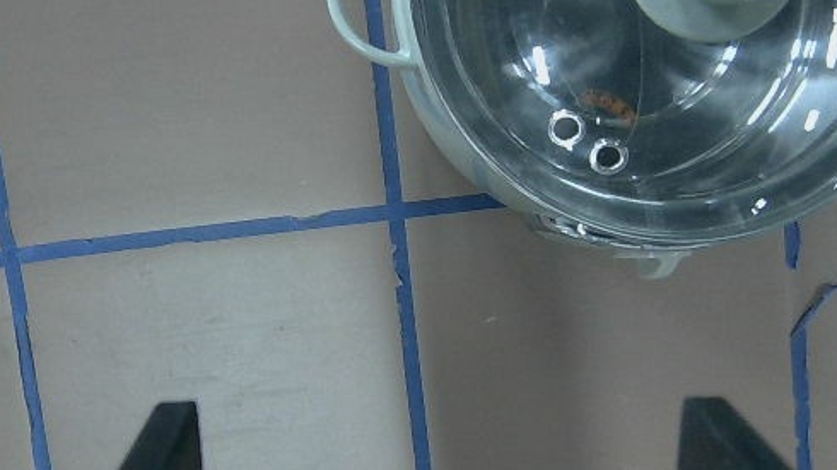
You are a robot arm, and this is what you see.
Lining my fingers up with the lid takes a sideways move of nine centimetres right.
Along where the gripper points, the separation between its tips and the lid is seventeen centimetres.
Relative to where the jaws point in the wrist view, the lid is nine centimetres up.
